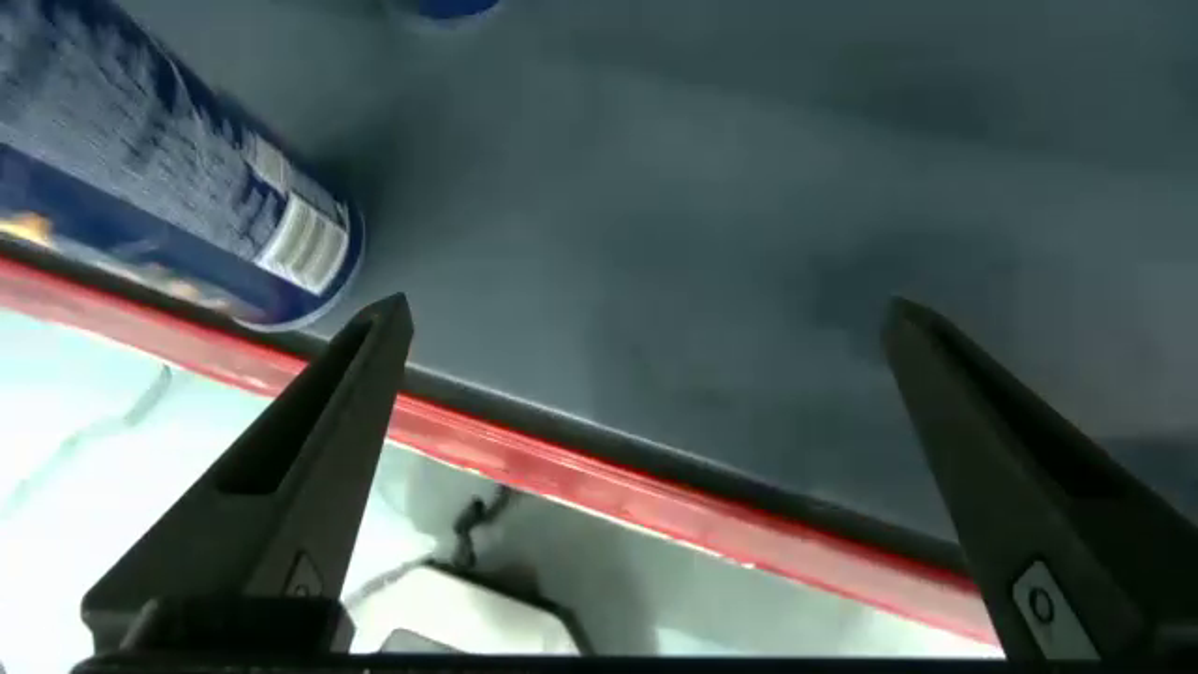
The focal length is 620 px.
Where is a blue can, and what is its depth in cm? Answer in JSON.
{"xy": [156, 186], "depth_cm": 14.9}
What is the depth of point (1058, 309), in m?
0.20
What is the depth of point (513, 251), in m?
0.23
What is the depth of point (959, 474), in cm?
9.9
